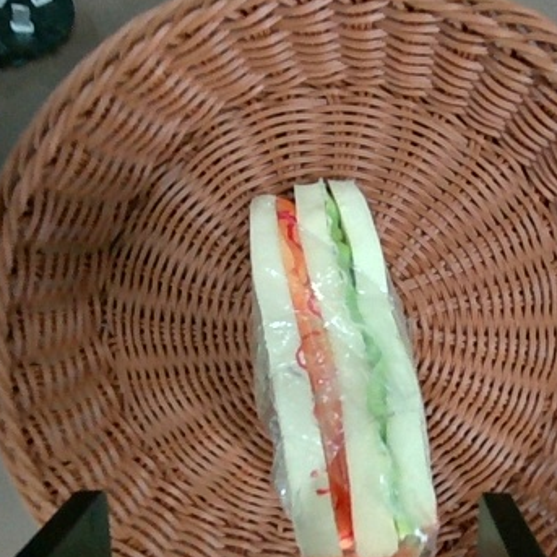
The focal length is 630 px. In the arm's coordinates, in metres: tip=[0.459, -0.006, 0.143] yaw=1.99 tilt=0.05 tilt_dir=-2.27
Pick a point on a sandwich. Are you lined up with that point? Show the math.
Sandwich: pixel (336, 377)
Going straight down, the gripper lands at: (308, 457)
Gap right in the picture ≈ 0.009 m
Gap up in the picture ≈ 0.020 m
Picture right, in the arm's axes = (cos(yaw), sin(yaw)) = (cos(1.99), sin(1.99)) = (-0.407, 0.913)
Picture up, in the arm's axes = (-sin(yaw), cos(yaw)) = (-0.913, -0.407)
Move = gap right × picture right + gap up × picture up = 0.009 × (-0.407, 0.913) + 0.020 × (-0.913, -0.407) = (-0.022, 0.000) m
New position = tip + move = (0.459, -0.006) + (-0.022, 0.000) = (0.437, -0.006) m
Length of the move = √((-0.022)² + 0.000²) = 0.022 m
Lined up (within 0.02 m)? 0.022 ≥ 0.02, so no
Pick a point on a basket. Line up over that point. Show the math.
Basket: pixel (551, 229)
Going straight down, the gripper lands at: (308, 457)
Gap right in the picture ≈ 0.104 m
Gap up in the picture ≈ 0.069 m
Picture right, in the arm's axes = (cos(yaw), sin(yaw)) = (cos(1.99), sin(1.99)) = (-0.407, 0.913)
Picture up, in the arm's axes = (-sin(yaw), cos(yaw)) = (-0.913, -0.407)
Move = gap right × picture right + gap up × picture up = 0.104 × (-0.407, 0.913) + 0.069 × (-0.913, -0.407) = (-0.105, 0.067) m
New position = tip + move = (0.459, -0.006) + (-0.105, 0.067) = (0.354, 0.061) m
Length of the move = √((-0.105)² + 0.067²) = 0.125 m
Lined up already (within 0.02 m)? 0.125 ≥ 0.02, so no
